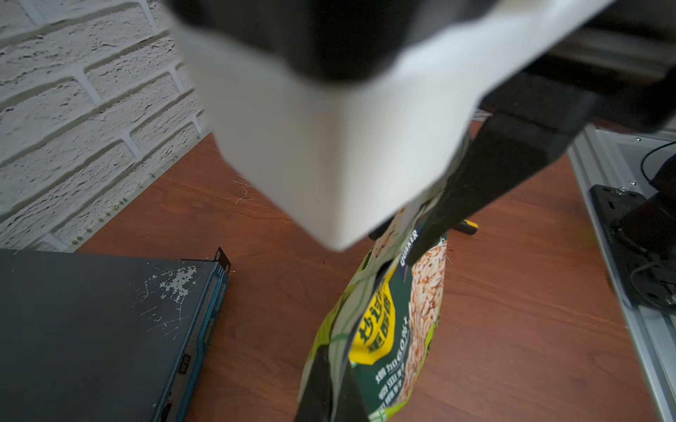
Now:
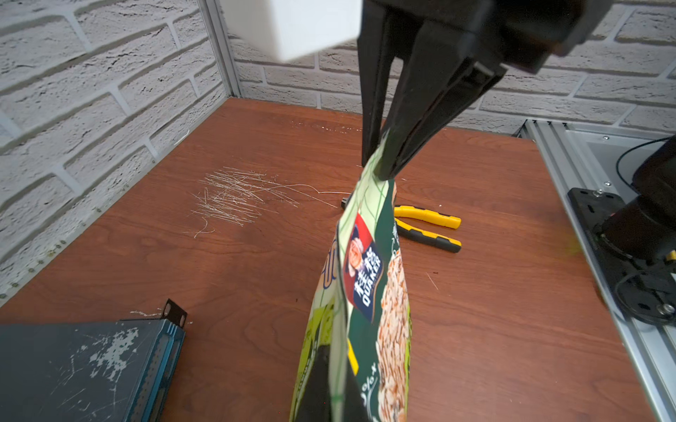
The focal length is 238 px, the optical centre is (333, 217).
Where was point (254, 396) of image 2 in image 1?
[286, 332]
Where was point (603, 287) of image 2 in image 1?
[614, 276]
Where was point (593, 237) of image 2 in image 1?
[609, 231]
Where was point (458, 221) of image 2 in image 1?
hidden
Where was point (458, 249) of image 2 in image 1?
[475, 231]
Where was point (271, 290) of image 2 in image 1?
[302, 252]
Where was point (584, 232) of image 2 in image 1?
[602, 226]
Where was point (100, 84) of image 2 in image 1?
[161, 64]
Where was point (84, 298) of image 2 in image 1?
[146, 244]
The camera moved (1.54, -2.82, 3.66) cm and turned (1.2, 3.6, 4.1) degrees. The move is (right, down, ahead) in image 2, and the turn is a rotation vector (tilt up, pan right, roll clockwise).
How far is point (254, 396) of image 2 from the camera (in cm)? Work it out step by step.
Same point in image 1: (286, 332)
Lens distortion: small, but non-square pixels can throw off triangulation
Depth: about 23.0 cm
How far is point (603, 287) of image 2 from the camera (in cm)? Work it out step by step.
Same point in image 1: (614, 276)
Lens distortion: small
With the camera's turn undone = (614, 276) rotated by (-1.2, -3.6, -4.1) degrees = (585, 259)
Disparity in y = 259 - 287 = -28 px
Pixels from centre = 259 - 217 = 42 px
Depth = (focal length * move down - pixels from centre * move ahead) / disparity = (238 * (-2.82) - 42 * 3.66) / (-28) = (-671.16 - 153.72) / (-28) = -824.88 / (-28) = 29.5 cm
